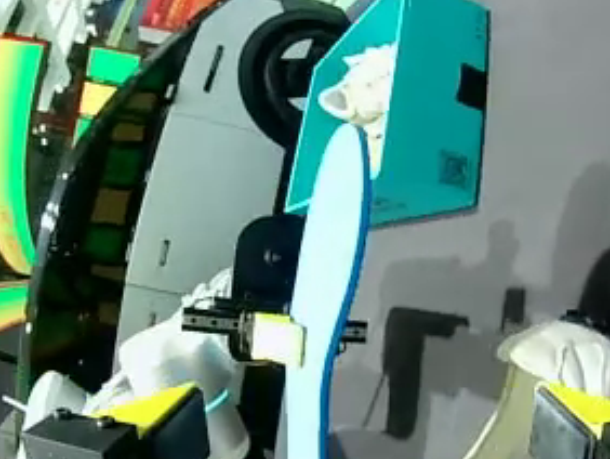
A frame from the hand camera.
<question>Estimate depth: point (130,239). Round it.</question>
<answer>It's about 102 inches away.</answer>
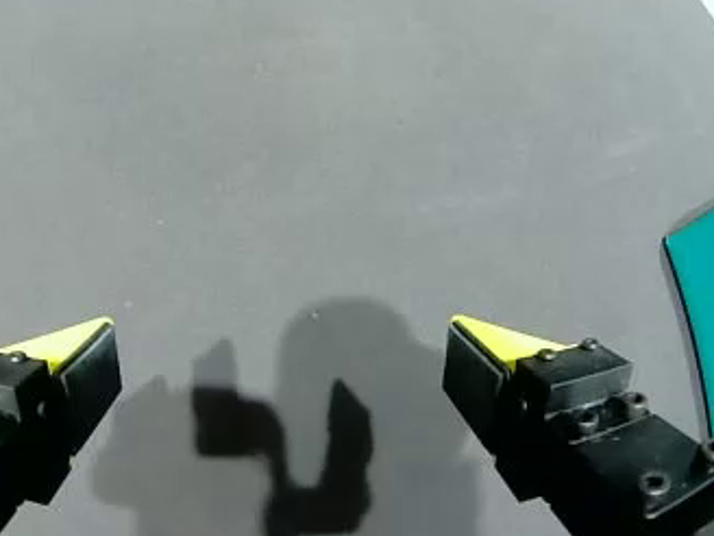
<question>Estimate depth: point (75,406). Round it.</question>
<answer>It's about 3 inches away.</answer>
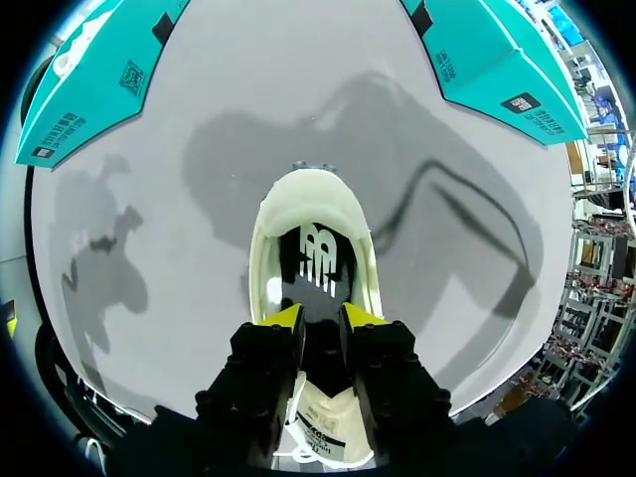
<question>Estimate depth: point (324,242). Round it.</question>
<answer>It's about 6 inches away.</answer>
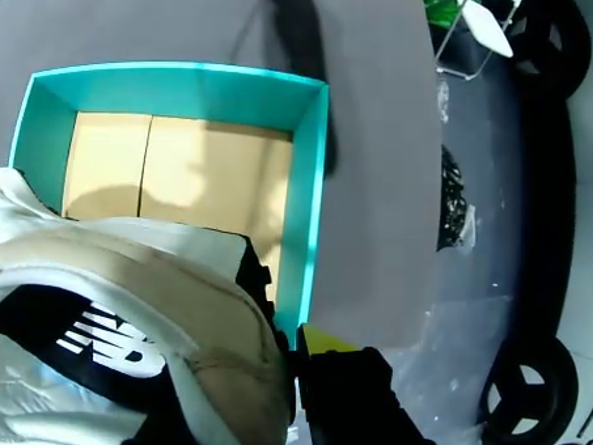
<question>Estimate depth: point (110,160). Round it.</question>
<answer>It's about 13 inches away.</answer>
